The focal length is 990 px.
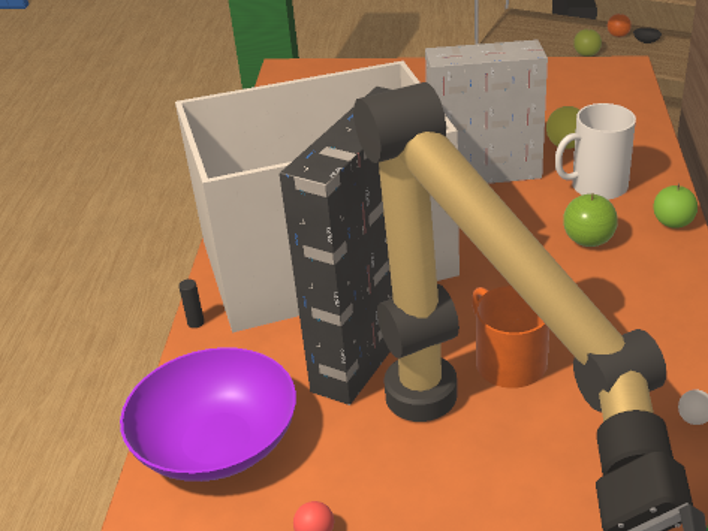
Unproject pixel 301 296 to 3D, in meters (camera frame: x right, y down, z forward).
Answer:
(-0.054, 0.033, 1.065)

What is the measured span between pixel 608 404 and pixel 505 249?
0.174 metres

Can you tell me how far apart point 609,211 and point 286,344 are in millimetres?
459

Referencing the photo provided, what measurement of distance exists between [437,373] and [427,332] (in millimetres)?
75

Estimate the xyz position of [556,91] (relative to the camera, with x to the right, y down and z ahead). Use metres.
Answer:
(0.348, -0.301, 1.683)

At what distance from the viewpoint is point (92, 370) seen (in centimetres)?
230.9

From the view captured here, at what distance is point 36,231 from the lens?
276.1 cm

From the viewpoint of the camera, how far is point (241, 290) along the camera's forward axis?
121.6cm

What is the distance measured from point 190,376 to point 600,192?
0.642 m

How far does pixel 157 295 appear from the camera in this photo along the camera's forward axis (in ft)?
8.214

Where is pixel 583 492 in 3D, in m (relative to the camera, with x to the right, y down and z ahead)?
(0.235, 0.235, 1.006)

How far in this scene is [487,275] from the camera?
1299mm

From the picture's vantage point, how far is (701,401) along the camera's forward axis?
1.041 m

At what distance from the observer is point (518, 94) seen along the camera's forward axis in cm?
138.3

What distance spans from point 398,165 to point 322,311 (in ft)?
0.676

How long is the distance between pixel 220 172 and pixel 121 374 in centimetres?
107.2

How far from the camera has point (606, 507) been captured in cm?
84.2

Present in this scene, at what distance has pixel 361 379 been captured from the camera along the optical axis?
1142 mm
